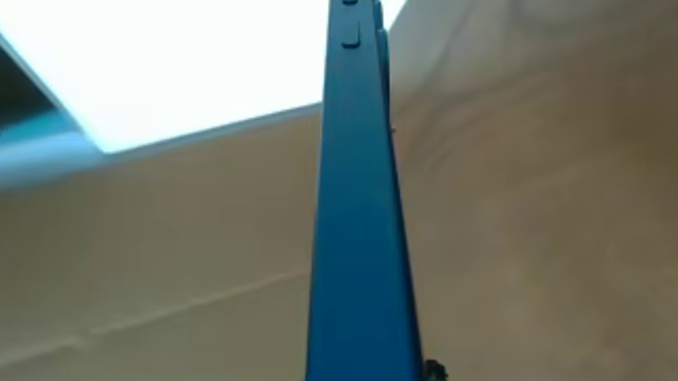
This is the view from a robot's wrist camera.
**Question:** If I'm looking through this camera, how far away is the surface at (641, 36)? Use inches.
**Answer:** roughly 13.7 in

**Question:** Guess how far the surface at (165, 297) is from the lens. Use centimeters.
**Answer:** roughly 89.8 cm

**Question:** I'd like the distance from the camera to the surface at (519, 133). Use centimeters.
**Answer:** roughly 50.8 cm

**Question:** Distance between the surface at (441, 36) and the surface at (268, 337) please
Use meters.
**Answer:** roughly 0.490 m

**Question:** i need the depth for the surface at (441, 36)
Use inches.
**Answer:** roughly 23.7 in

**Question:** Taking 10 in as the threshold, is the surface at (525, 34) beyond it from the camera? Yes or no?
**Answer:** yes

